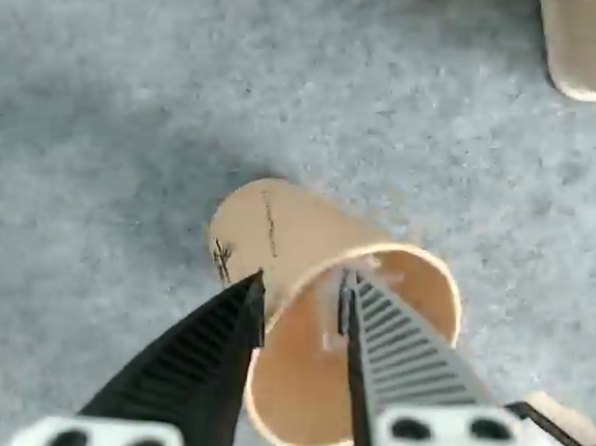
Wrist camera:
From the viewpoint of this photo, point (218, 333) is 0.109 metres away.
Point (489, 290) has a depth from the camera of 0.232 metres.
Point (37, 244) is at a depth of 0.232 metres.
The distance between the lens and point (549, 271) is 0.227 metres.
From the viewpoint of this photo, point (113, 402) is 0.085 metres away.
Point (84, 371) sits 0.261 metres from the camera.
